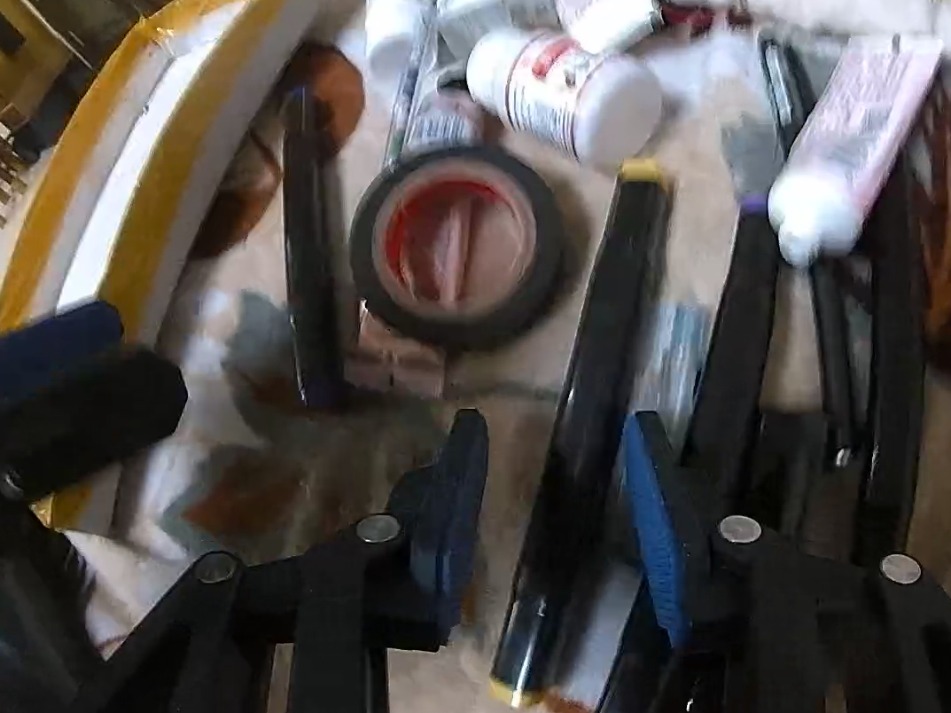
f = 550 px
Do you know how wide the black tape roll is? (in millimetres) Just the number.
61
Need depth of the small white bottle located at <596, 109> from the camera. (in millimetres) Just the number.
141
